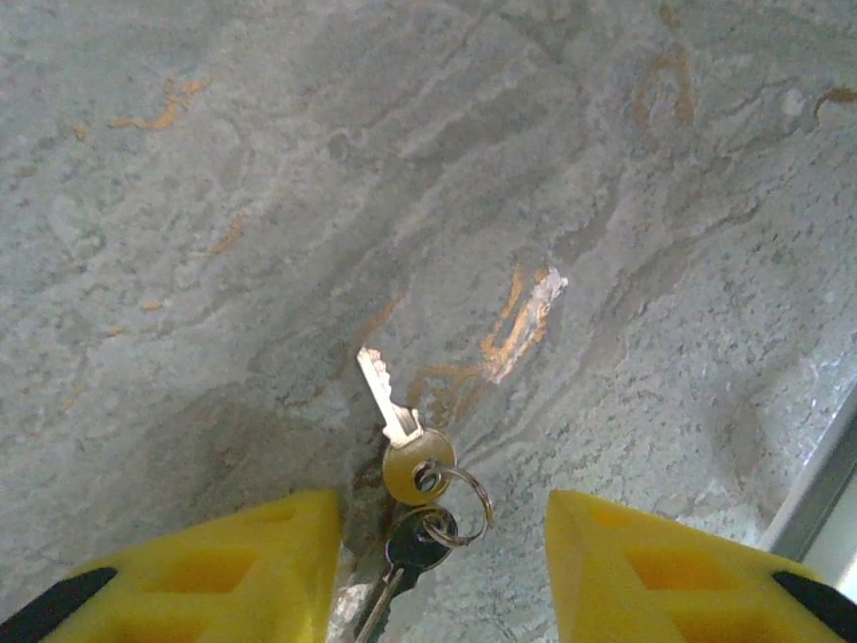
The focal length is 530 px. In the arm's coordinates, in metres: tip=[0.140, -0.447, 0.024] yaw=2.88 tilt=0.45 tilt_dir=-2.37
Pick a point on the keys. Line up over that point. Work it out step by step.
Keys: at (413, 462)
Where the gripper would land: (436, 509)
Error right in the image ≈ -0.004 m
Error up in the image ≈ 0.009 m
Image right, in the arm's axes = (cos(yaw), sin(yaw)) = (cos(2.88), sin(2.88)) = (-0.966, 0.259)
Image up, in the arm's axes = (-sin(yaw), cos(yaw)) = (-0.259, -0.966)
Move = error right × image right + error up × image up = -0.004 × (-0.966, 0.259) + 0.009 × (-0.259, -0.966) = (0.002, -0.010) m
Target = tip + move = (0.140, -0.447) + (0.002, -0.010) = (0.142, -0.457) m
Distance to move = √(0.002² + (-0.010)²) = 0.010 m
Lined up before moving (within 0.02 m)? 0.010 < 0.02, so yes
